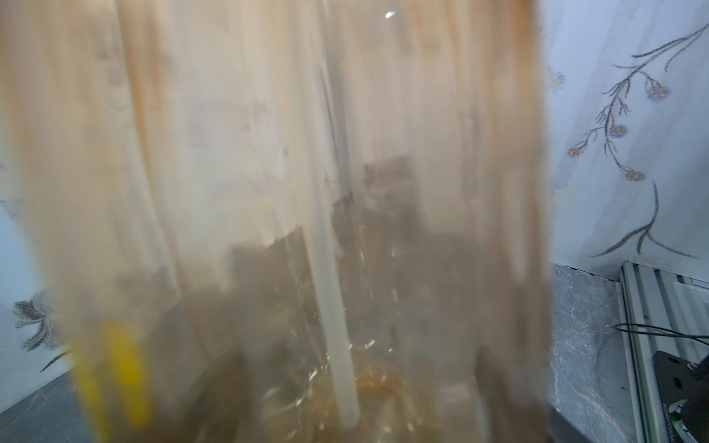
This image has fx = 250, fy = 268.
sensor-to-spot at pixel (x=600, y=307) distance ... 17.2 inches
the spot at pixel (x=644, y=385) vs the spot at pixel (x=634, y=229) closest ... The spot at pixel (x=644, y=385)
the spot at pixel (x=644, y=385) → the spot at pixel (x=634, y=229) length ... 11.4 inches
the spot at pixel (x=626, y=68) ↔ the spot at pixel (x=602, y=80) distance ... 1.2 inches
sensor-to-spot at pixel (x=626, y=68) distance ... 16.0 inches
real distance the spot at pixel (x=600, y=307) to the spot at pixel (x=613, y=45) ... 16.3 inches
